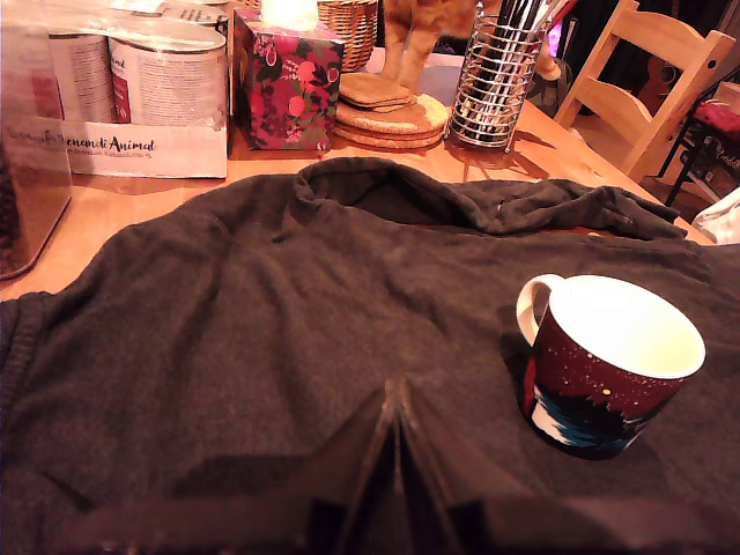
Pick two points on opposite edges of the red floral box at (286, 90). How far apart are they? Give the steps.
True size: about 12.2 cm
Endpoints: (285, 149), (289, 30)
Apparent size = sqrt((289 - 285)^2 + (149 - 30)^2) = 119 px
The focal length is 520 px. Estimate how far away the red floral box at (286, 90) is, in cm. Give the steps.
Distance from the camera = focal length * true size / apparent size = 520 * 12.2 / 119 = 53.3 cm
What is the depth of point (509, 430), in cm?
30.8
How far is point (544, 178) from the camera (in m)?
0.641
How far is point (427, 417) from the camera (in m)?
0.106
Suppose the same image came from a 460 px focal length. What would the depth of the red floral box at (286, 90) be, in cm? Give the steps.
Distance from the camera = focal length * true size / apparent size = 460 * 12.2 / 119 = 47.2 cm
